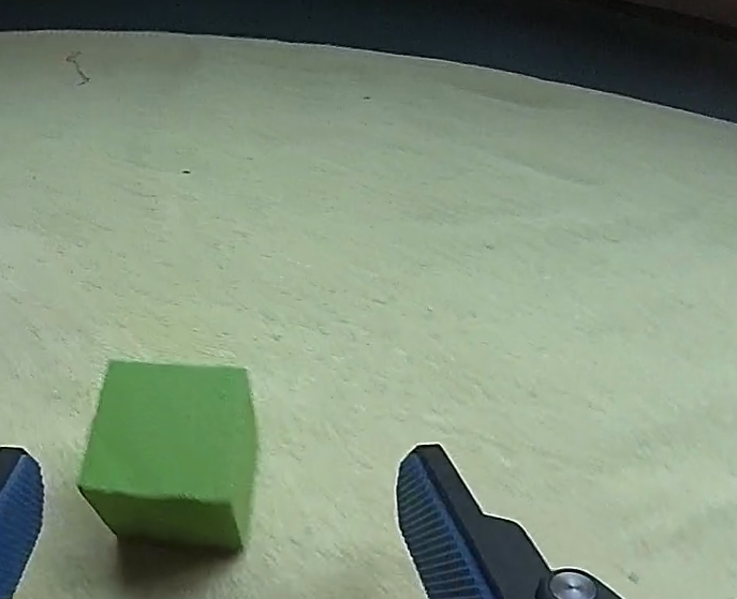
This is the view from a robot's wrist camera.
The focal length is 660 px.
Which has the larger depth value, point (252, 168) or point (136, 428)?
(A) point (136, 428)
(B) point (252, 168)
(B)
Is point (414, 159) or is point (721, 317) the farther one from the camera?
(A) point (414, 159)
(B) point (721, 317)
(A)
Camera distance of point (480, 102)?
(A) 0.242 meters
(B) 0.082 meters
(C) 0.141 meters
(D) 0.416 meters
(A)
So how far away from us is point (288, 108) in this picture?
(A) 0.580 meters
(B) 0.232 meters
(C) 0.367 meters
(B)
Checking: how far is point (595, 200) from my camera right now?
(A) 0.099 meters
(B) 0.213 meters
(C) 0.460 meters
(B)
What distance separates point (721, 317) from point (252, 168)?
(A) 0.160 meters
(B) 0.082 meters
(A)
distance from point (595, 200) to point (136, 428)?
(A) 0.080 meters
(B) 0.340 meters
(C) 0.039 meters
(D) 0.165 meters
(D)
